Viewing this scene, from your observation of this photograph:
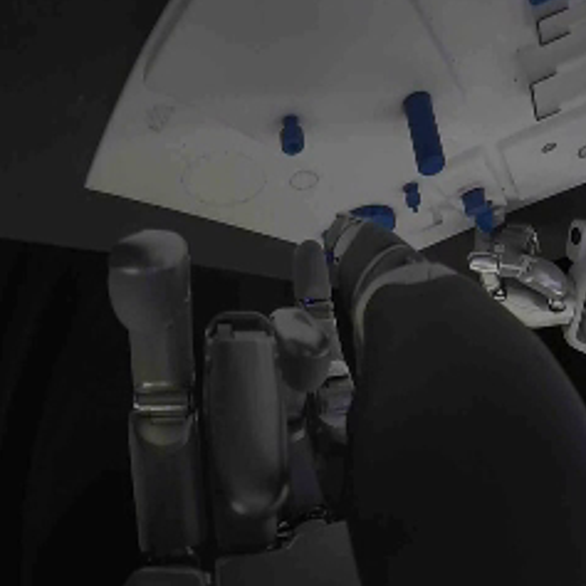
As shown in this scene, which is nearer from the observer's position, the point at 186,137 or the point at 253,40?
the point at 253,40

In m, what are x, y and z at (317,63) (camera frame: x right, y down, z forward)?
(0.008, -0.087, 0.145)

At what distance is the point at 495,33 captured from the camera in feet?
0.447

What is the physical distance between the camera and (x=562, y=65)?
12.7 cm

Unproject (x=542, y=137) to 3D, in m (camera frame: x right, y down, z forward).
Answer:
(0.191, -0.106, 0.203)

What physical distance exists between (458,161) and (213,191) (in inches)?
7.81

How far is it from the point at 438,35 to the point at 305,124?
0.272 feet

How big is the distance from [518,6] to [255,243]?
293 millimetres

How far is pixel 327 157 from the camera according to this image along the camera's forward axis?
0.744 ft

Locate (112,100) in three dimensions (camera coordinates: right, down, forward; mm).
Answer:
(-106, -85, 169)

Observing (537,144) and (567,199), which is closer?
(537,144)

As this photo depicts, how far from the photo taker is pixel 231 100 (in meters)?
0.160

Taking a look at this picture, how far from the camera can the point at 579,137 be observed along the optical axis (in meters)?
0.196

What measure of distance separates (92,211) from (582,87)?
1.179ft

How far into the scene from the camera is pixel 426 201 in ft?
1.009

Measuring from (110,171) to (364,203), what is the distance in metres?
0.212

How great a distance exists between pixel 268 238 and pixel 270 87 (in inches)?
7.88

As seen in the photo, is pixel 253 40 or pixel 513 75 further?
pixel 513 75

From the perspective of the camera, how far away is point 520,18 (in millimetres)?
125

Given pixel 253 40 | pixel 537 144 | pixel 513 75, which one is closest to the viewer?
pixel 253 40

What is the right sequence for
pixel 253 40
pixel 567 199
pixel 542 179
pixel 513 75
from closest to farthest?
1. pixel 253 40
2. pixel 513 75
3. pixel 542 179
4. pixel 567 199

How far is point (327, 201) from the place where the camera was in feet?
0.955

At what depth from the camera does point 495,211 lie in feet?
1.099
